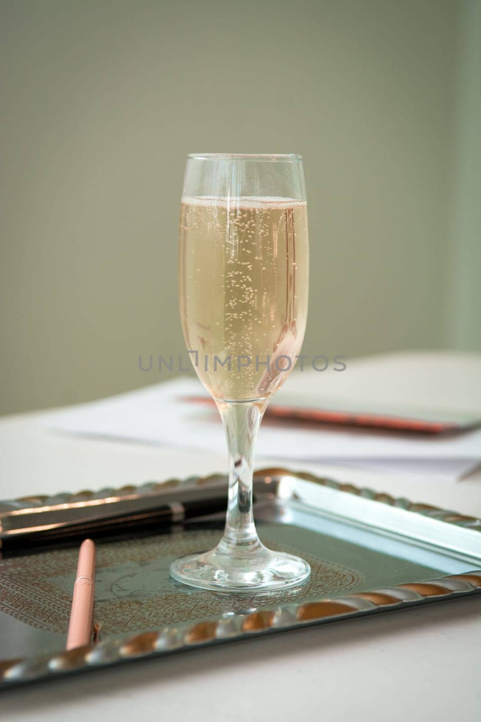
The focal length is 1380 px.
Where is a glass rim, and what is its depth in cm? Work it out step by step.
Pixel: (245, 156)
Edges: (187, 156), (300, 156)
Apparent span = 300 - 187 = 113 px
Actual span ≈ 5.1 cm
Depth = focal length * actual span / apparent span = 1380 * 5.1 / 113 = 62.3 cm
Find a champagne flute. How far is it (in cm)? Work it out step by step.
Pixel: (242, 334)
Edges: (239, 590), (246, 157)
Apparent span = sqrt((246 - 239)^2 + (590 - 157)^2) = 433 px
Actual span ≈ 19.6 cm
Depth = focal length * actual span / apparent span = 1380 * 19.6 / 433 = 62.5 cm
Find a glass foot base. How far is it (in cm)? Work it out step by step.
Pixel: (241, 570)
Edges: (170, 570), (310, 571)
Apparent span = sqrt((310 - 170)^2 + (571 - 570)^2) = 140 px
Actual span ≈ 6.4 cm
Depth = focal length * actual span / apparent span = 1380 * 6.4 / 140 = 63.1 cm
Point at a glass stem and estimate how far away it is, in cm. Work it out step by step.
Pixel: (241, 474)
Edges: (238, 555), (242, 402)
Apparent span = sqrt((242 - 238)^2 + (555 - 402)^2) = 153 px
Actual span ≈ 7.2 cm
Depth = focal length * actual span / apparent span = 1380 * 7.2 / 153 = 64.9 cm
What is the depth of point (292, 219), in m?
0.63
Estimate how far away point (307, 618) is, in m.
0.56
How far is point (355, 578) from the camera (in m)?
0.63
